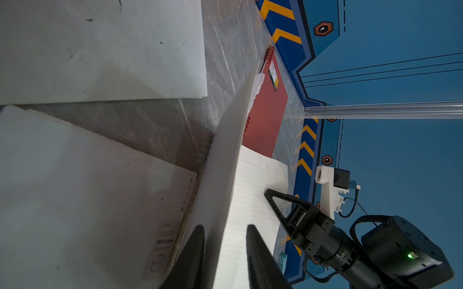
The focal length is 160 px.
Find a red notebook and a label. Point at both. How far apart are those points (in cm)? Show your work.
Red notebook: pixel (264, 119), depth ~ 41.9 cm
Label: pixel (272, 71), depth ~ 42.9 cm
Gap in the image plane ~ 12.3 cm
Depth gap = 42.9 - 41.9 = 1.0 cm
Total distance = sqrt(gap in the image plane**2 + depth gap**2) = sqrt(12.3**2 + 1.0**2) = 12.3 cm
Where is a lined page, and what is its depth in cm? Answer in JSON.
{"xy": [261, 174], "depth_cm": 32.8}
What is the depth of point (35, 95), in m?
0.116
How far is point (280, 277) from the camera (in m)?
0.061
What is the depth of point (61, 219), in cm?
13.5
